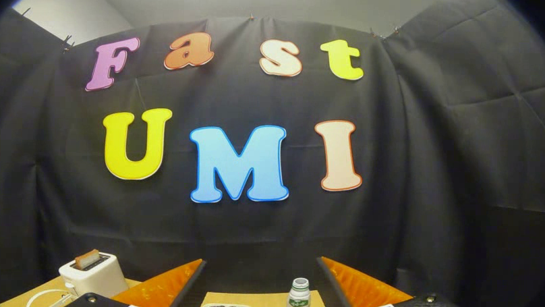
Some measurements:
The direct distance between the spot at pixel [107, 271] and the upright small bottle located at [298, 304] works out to 54.3 centimeters.
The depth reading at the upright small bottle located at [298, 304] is 37.1 centimeters.
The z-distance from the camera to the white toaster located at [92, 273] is 34.5 centimeters.
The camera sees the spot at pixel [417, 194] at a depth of 70.4 centimeters.
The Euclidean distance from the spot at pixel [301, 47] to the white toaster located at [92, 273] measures 117.9 centimeters.
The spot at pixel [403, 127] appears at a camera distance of 79.5 centimeters.
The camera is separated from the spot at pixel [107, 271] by 41.2 centimeters.
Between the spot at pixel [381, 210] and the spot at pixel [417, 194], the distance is 16.6 centimeters.
